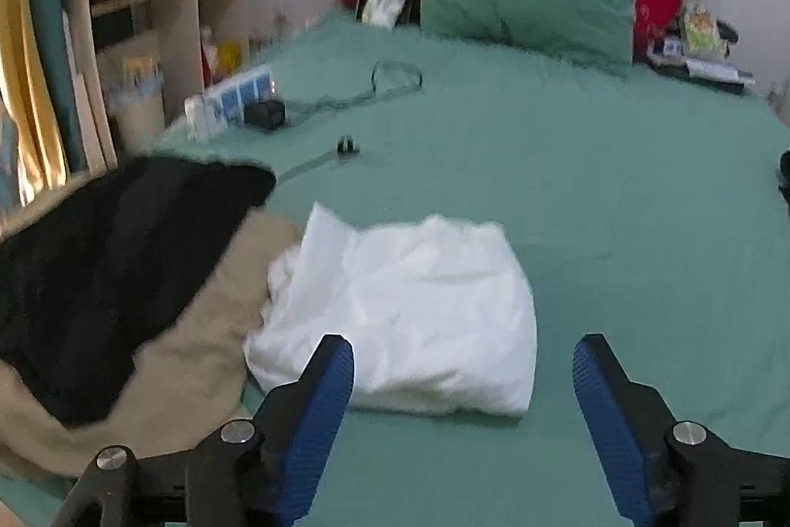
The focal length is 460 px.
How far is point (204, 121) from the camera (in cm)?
64.0
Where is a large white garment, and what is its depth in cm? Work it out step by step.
Position in the image: (433, 304)
Opposite edges: (270, 298), (535, 325)
Apparent span = √((535 − 270)² + (325 − 298)²) = 266 px
True span ≈ 23.0 cm
Depth = focal length × true span / apparent span = 460 × 23.0 / 266 = 39.8 cm
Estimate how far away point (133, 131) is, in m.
1.341
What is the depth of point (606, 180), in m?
0.707
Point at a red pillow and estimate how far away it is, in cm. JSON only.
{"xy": [656, 11], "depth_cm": 129.7}
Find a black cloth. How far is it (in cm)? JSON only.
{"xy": [85, 284], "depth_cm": 29.5}
